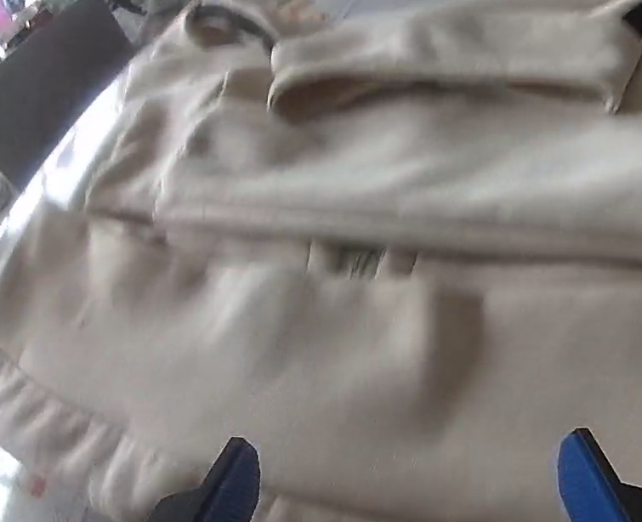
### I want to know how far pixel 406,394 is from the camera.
16.2 centimeters.

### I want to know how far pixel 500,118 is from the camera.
23.3 centimeters.

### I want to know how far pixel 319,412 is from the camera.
16.8 centimeters.

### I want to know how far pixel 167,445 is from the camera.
17.7 centimeters.

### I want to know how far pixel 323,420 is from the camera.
16.6 centimeters.

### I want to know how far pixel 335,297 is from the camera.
19.3 centimeters.

